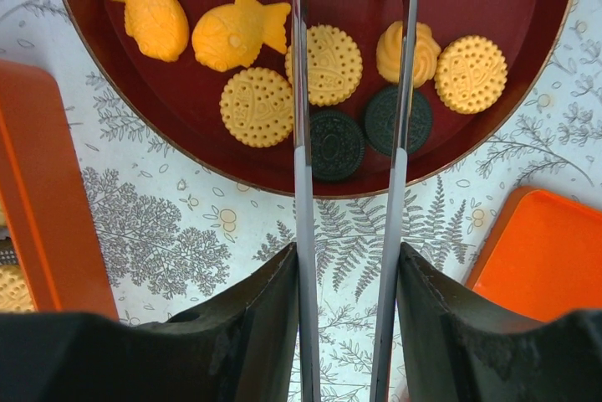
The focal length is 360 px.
**Is the orange cookie @ (471, 71) leftward or rightward of the gripper?**
right

**Compute the distance along the gripper's forward axis from the finger tips to the orange box @ (567, 259).**
roughly 6.6 cm

**Give me the side offset to the plate @ (170, 91), measured from the fingertips.**
left by 11.3 cm

**How far ahead along the tool axis is the orange cookie @ (471, 71) from the TCP?**
roughly 13.4 cm

**In which direction and by how much should the end effector translate sideways to align with the orange box @ (567, 259)?**
right by 17.1 cm

